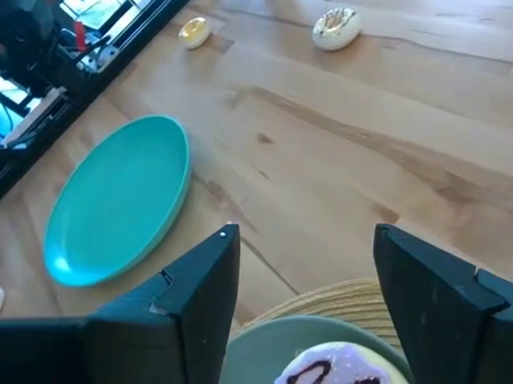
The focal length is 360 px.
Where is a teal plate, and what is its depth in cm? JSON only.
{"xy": [122, 195], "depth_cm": 40.3}
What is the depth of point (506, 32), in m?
0.285
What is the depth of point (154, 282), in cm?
7.0
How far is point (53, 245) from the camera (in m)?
0.387
